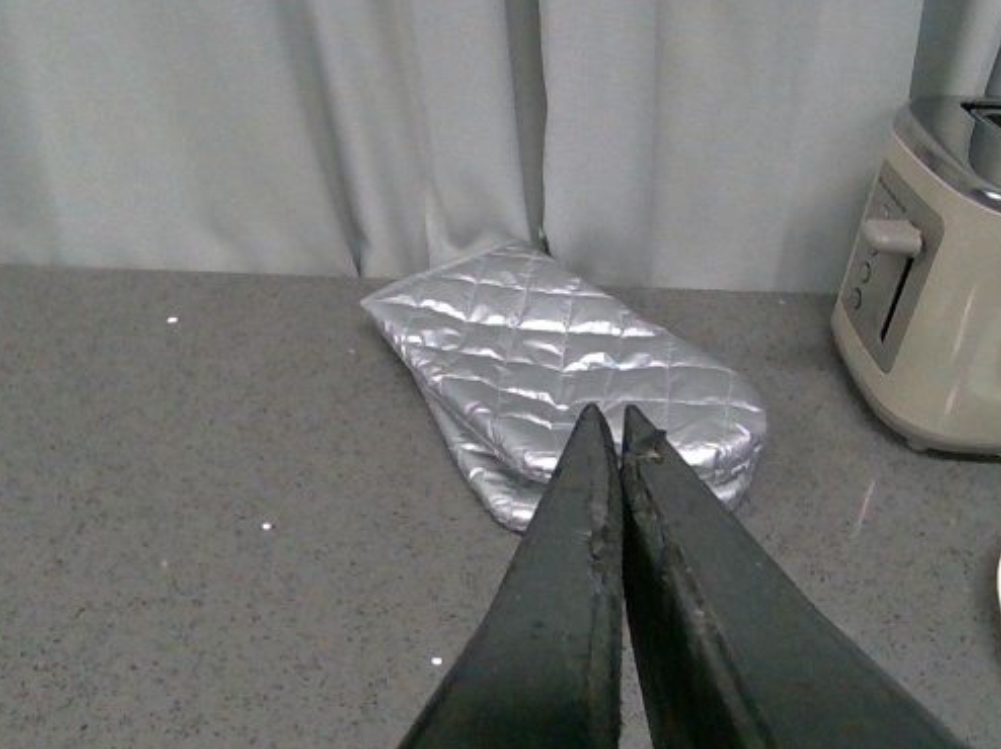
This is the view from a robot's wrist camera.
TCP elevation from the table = 292 millimeters
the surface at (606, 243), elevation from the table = 45 millimeters
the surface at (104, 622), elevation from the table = 0 millimeters
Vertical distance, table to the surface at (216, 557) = 0 millimeters
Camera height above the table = 361 millimeters
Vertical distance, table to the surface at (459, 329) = 33 millimeters
